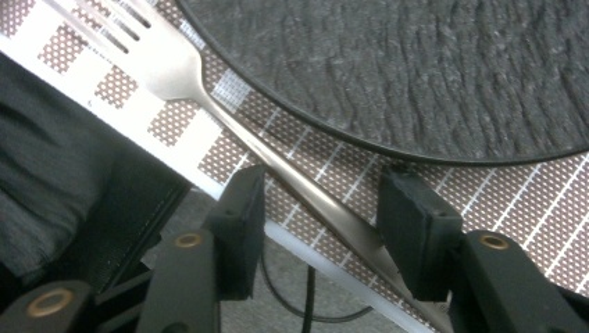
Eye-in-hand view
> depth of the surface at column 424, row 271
roughly 7.0 cm
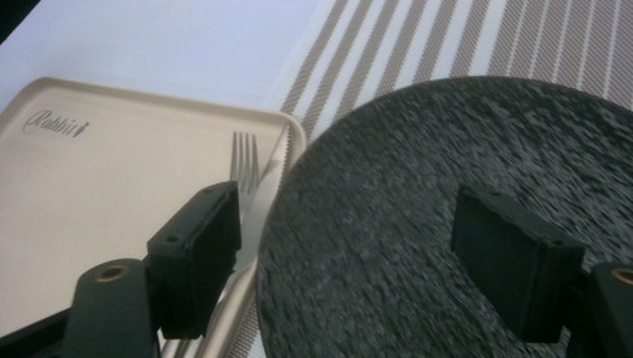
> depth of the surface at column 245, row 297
roughly 19.2 cm
